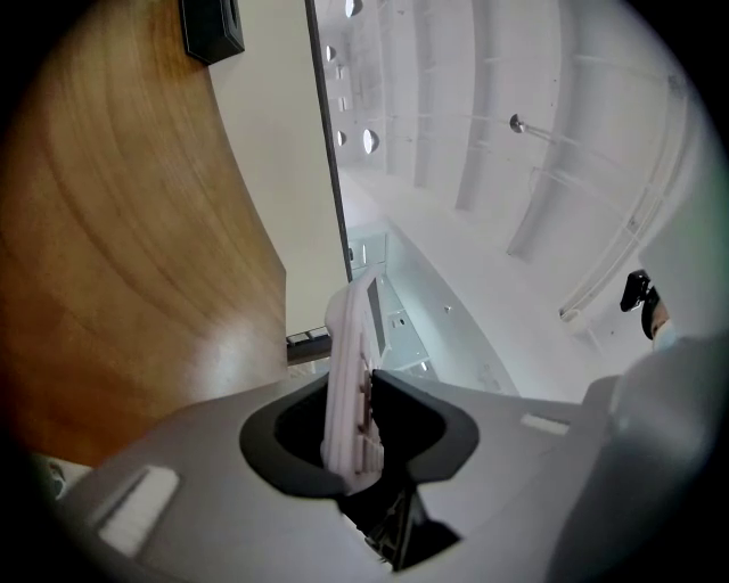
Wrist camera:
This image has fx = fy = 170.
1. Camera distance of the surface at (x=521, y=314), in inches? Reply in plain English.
The camera is separated from the surface at (x=521, y=314) by 61.4 in.
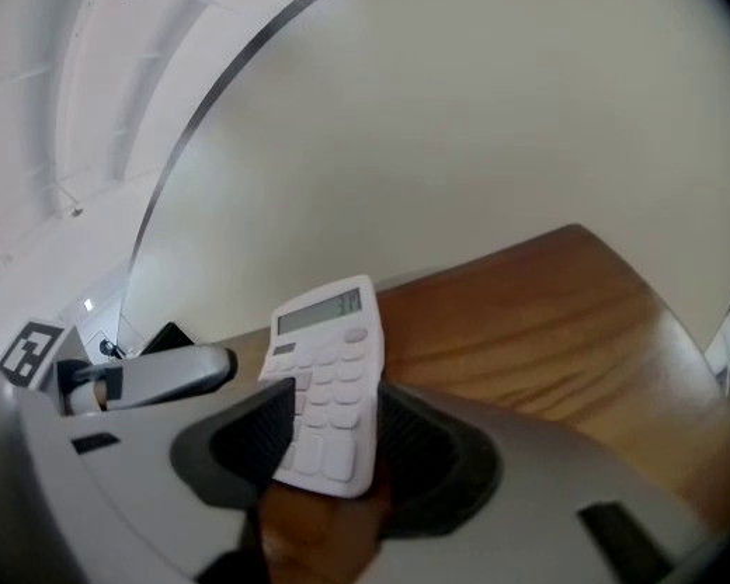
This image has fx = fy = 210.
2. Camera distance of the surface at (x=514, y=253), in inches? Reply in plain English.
The camera is separated from the surface at (x=514, y=253) by 6.4 in.
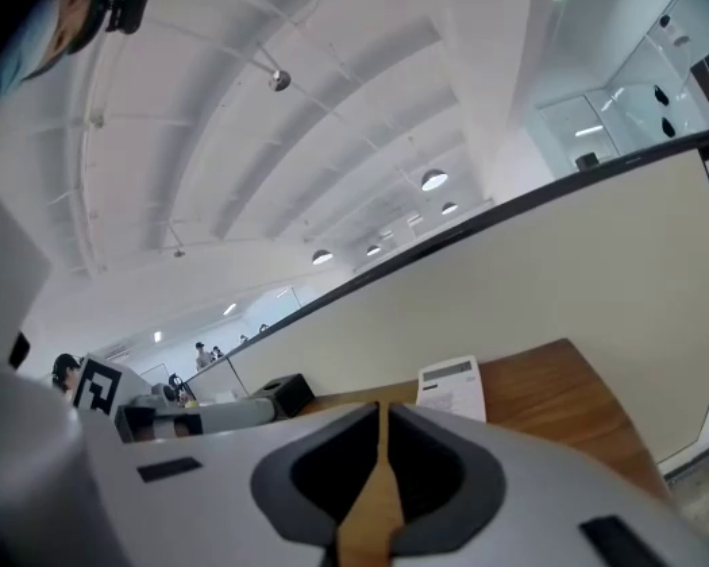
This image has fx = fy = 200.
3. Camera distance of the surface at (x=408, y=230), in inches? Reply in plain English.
The camera is separated from the surface at (x=408, y=230) by 237.4 in.
